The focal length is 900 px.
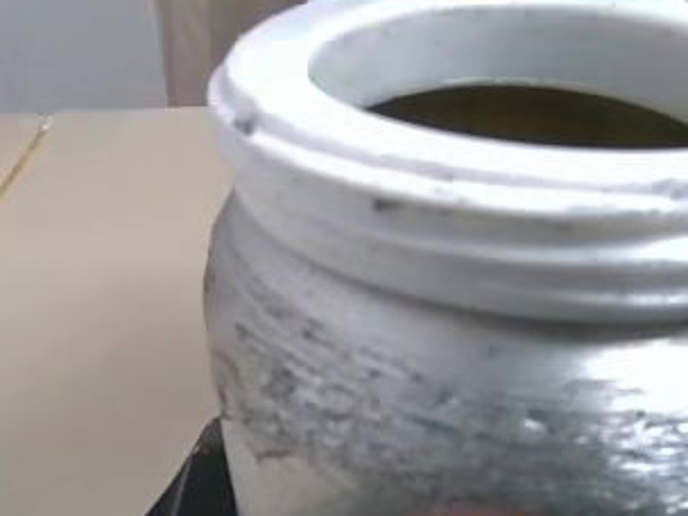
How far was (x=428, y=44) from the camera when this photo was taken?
6.6cm

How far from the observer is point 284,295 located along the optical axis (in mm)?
55

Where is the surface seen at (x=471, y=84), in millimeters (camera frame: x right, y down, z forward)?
(10, -13, 68)

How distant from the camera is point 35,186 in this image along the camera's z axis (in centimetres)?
54.9

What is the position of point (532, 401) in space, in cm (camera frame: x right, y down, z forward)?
(1.1, 0.8, 5.1)

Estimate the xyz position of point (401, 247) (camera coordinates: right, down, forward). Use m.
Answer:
(0.003, 0.000, 0.051)

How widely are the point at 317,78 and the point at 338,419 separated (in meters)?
0.02

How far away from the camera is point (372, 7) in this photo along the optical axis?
6.5 cm

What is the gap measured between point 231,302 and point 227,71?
0.049ft

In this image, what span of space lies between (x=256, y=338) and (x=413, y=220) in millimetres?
13

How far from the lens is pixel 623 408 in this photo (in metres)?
0.05

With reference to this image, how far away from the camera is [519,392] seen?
5.1 cm

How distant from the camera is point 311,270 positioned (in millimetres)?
54

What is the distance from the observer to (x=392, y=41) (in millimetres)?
65

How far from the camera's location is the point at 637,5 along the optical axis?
0.213 feet
